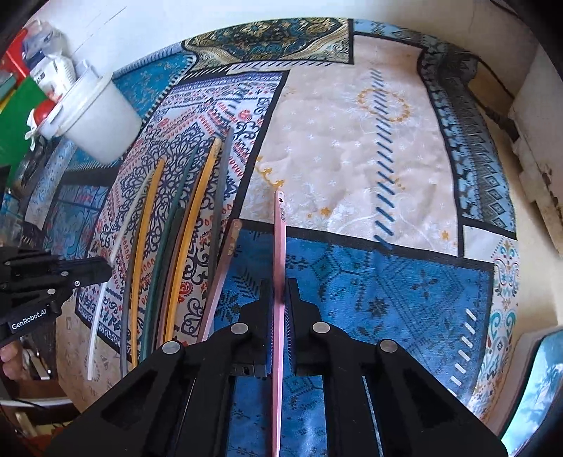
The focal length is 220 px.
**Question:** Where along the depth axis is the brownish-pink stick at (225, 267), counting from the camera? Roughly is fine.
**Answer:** 0.13m

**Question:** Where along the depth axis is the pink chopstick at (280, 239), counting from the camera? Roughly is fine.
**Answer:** 0.13m

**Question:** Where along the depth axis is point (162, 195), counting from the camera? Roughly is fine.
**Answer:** 0.17m

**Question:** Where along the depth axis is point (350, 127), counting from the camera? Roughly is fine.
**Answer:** 0.16m

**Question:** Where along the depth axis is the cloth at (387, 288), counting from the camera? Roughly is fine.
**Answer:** 0.12m

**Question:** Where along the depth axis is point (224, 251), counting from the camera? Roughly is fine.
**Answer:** 0.13m

